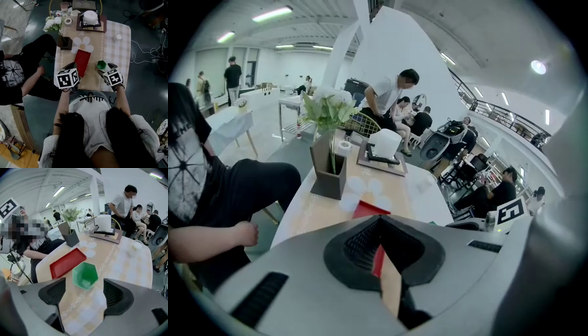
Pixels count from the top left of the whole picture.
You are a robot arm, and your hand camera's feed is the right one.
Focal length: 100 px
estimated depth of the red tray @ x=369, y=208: 27.7 cm
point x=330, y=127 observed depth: 23.9 cm
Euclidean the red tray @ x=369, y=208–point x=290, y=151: 149.1 cm
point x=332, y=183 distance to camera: 21.9 cm
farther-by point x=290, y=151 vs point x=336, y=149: 68.5 cm
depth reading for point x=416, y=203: 36.8 cm
